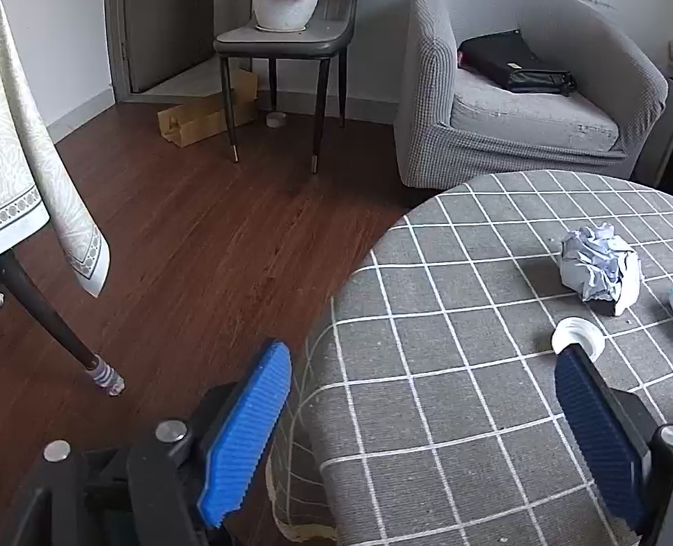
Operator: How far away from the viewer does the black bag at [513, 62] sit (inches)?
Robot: about 42.3 inches
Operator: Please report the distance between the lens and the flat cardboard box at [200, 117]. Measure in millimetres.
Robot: about 1521 millimetres
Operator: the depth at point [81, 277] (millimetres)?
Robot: about 547 millimetres
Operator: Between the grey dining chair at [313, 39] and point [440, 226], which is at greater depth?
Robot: the grey dining chair at [313, 39]
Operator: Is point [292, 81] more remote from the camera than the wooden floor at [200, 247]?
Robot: yes
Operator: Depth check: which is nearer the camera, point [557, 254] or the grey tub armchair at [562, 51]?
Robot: point [557, 254]
